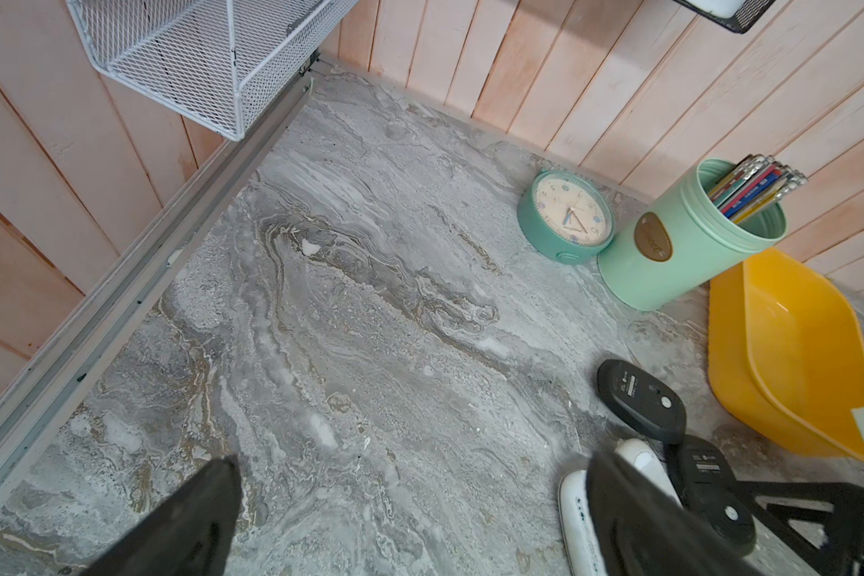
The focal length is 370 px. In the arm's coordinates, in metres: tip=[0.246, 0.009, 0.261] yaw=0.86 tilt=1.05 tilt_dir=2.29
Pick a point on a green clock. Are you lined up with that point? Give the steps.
Green clock: pixel (563, 209)
Where the gripper would land, going straight down: (342, 495)
Error right in the picture ~ 0.253 m
Error up in the picture ~ 0.296 m
Picture right, in the arm's axes = (cos(yaw), sin(yaw)) = (cos(0.86), sin(0.86)) = (0.652, 0.758)
Picture up, in the arm's axes = (-sin(yaw), cos(yaw)) = (-0.758, 0.652)
Move = error right * picture right + error up * picture up = 0.253 * (0.652, 0.758) + 0.296 * (-0.758, 0.652) = (-0.059, 0.385) m
New position = tip + move = (0.246, 0.009) + (-0.059, 0.385) = (0.187, 0.394) m
Distance to move = sqrt((-0.059)**2 + 0.385**2) = 0.389 m
Lined up (within 0.02 m)? 0.389 >= 0.02, so no
